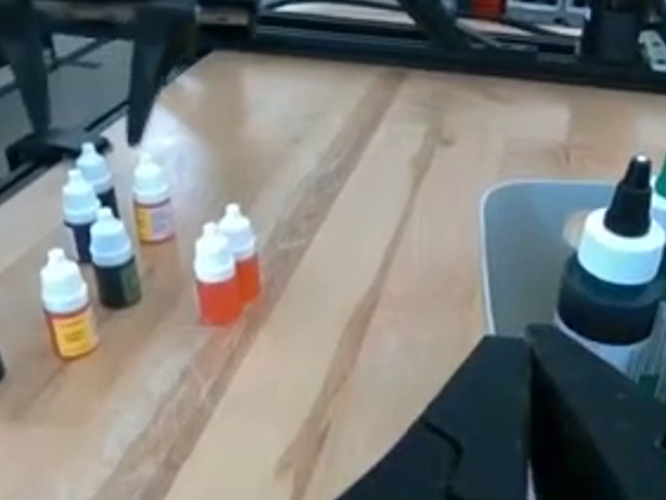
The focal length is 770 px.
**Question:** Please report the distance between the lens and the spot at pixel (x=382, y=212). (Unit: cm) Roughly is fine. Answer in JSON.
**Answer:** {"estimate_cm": 45}

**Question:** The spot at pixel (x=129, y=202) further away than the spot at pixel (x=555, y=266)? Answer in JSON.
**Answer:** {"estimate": true}

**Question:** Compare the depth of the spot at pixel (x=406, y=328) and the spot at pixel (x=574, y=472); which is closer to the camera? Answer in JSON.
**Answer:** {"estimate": "spot at pixel (x=574, y=472)"}

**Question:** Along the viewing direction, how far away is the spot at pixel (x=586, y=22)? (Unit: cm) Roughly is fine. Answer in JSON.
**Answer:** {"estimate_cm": 63}

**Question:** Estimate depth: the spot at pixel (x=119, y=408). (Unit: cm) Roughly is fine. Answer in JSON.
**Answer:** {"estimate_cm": 32}

